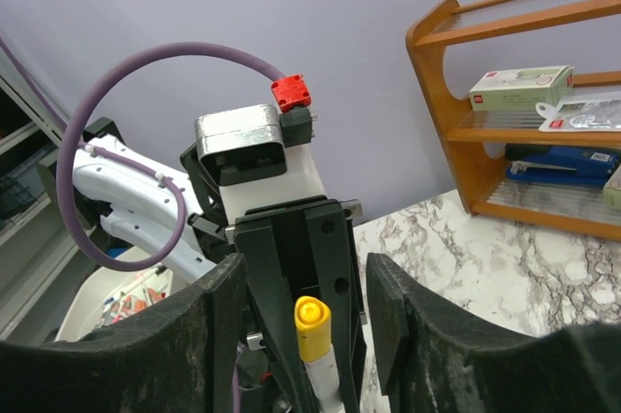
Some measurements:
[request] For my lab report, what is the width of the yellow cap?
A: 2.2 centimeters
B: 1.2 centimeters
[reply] B
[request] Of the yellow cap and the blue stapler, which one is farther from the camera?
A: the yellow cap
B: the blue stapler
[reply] B
